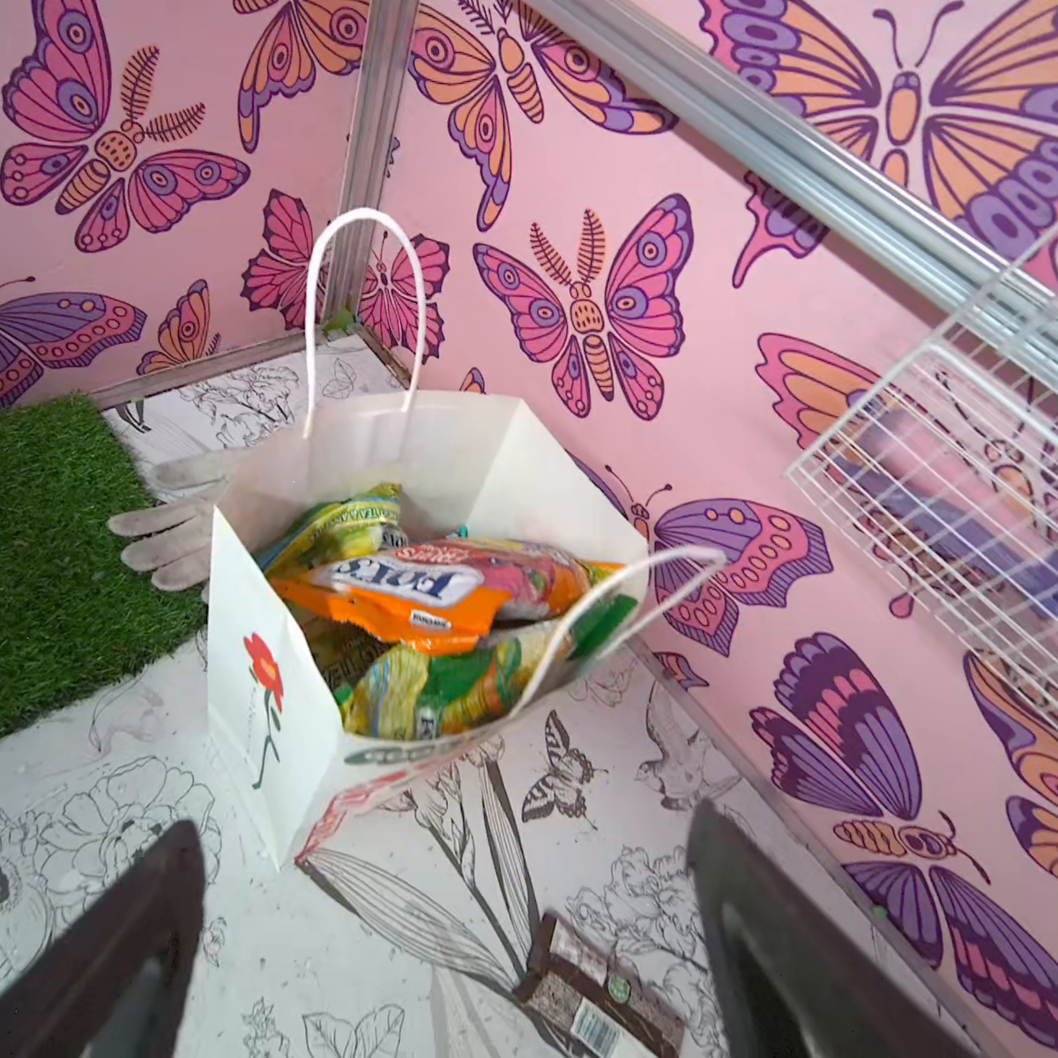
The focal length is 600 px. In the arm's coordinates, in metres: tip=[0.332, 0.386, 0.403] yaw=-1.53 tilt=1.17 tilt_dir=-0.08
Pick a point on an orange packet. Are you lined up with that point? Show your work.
Orange packet: pixel (420, 596)
Spot straight below the gripper: (273, 994)
Offset right in the image ≈ 0.026 m
Offset up in the image ≈ 0.124 m
Image right, in the arm's axes = (cos(yaw), sin(yaw)) = (cos(-1.53), sin(-1.53)) = (0.041, -0.999)
Image up, in the arm's axes = (-sin(yaw), cos(yaw)) = (0.999, 0.041)
Move = offset right × image right + offset up × image up = 0.026 × (0.041, -0.999) + 0.124 × (0.999, 0.041) = (0.125, -0.021) m
New position = tip + move = (0.332, 0.386) + (0.125, -0.021) = (0.457, 0.365) m
Length of the move = √(0.125² + (-0.021)²) = 0.127 m
Lined up (within 0.02 m)? 0.127 ≥ 0.02, so no
